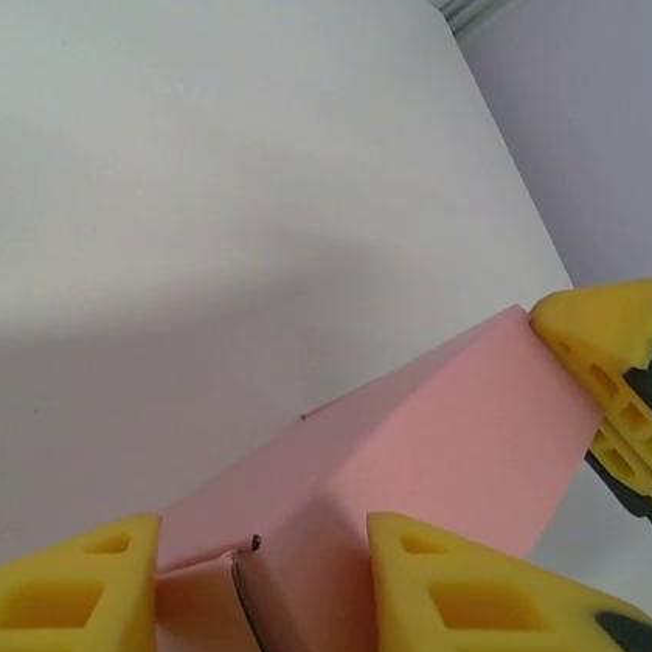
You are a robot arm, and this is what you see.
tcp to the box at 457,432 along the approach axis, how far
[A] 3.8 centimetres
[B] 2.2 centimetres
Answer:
A
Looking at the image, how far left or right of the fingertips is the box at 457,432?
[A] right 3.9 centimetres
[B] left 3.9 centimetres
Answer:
A
